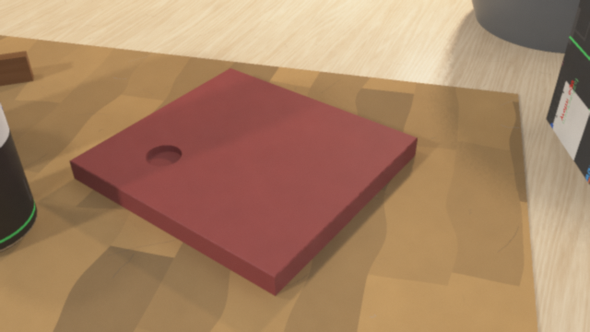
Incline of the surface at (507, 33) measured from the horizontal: 68 deg
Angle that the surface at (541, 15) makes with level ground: 75 deg
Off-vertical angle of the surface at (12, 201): 0 deg
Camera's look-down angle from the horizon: 37 deg
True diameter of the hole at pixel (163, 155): 21 millimeters
